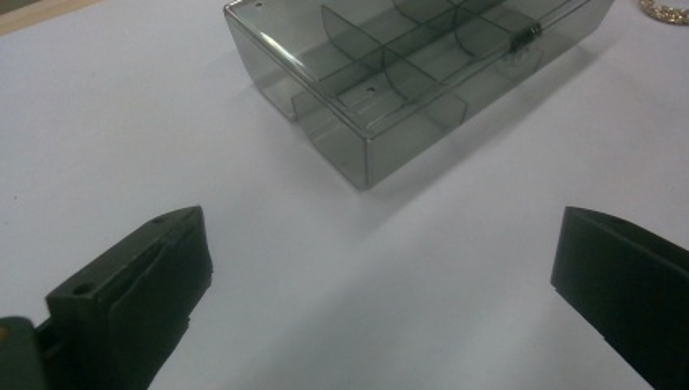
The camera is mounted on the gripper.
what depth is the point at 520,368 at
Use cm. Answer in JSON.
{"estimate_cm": 13.0}
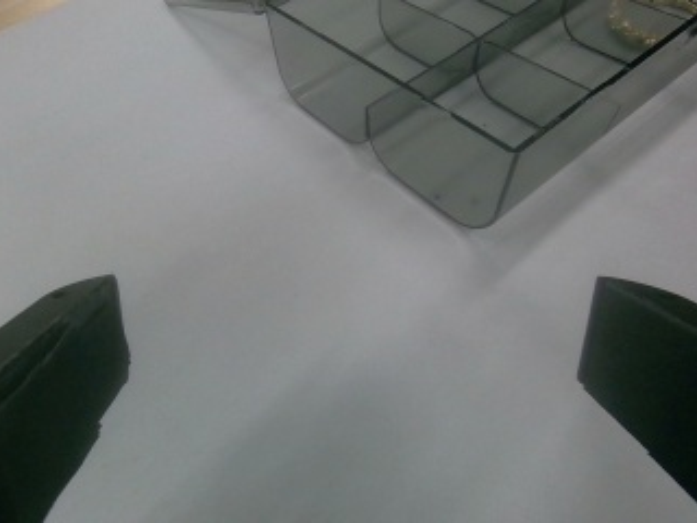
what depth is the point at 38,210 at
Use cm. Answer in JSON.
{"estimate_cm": 18.8}
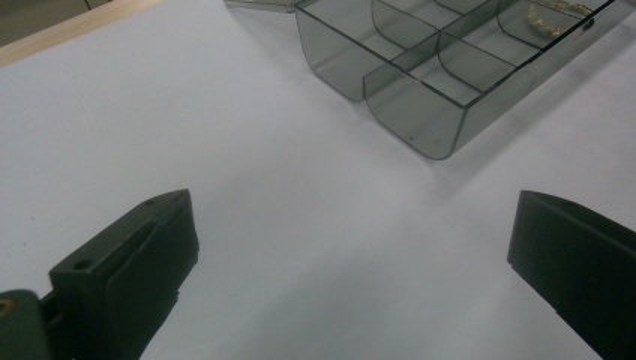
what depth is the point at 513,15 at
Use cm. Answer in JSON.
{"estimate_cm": 22.9}
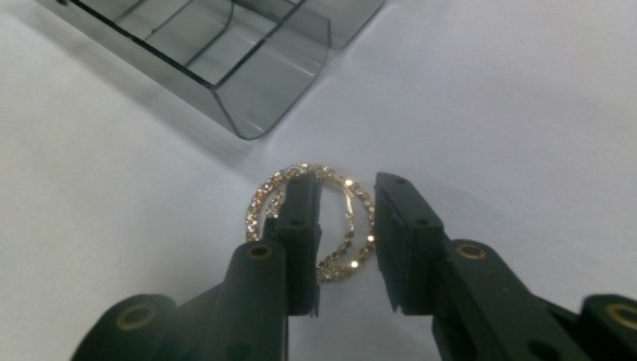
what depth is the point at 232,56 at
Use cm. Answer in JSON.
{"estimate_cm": 16.3}
